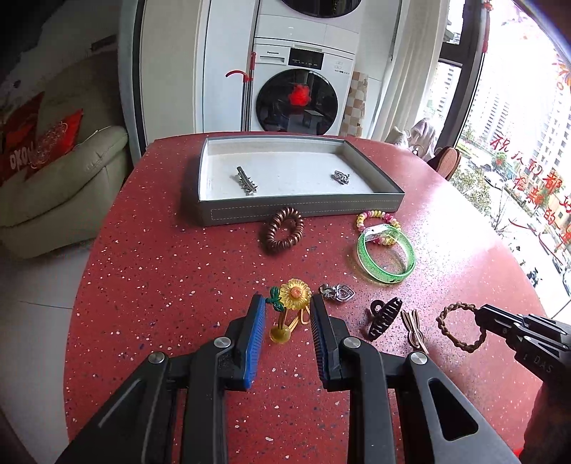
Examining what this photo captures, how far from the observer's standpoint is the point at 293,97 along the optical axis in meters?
1.079

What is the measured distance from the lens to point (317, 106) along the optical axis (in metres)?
1.144

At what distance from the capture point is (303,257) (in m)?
0.235

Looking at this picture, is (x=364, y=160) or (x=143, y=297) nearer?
(x=143, y=297)

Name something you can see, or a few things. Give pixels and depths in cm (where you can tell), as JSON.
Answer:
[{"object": "white front-loading washing machine", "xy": [298, 96], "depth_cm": 107.9}, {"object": "pale sofa", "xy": [61, 186]}, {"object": "pale curtain", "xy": [410, 71]}, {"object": "red-handled mop", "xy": [246, 93], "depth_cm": 86.6}]

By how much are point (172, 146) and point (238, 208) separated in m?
0.317

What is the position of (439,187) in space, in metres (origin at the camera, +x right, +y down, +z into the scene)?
(0.380, -0.142, 0.444)

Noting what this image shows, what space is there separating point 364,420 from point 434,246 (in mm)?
314

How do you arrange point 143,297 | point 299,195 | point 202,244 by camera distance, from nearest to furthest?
point 143,297, point 202,244, point 299,195

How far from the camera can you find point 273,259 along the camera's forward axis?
0.228 meters

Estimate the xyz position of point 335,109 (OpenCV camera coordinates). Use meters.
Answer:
(0.300, -0.843, 1.175)

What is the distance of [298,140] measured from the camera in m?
0.410

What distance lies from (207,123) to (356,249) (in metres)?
1.273

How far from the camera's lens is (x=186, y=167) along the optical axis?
0.345 meters

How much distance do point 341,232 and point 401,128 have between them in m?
1.187

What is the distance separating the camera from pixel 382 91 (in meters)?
1.233

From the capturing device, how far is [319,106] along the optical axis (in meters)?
1.146

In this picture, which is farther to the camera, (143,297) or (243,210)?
(243,210)
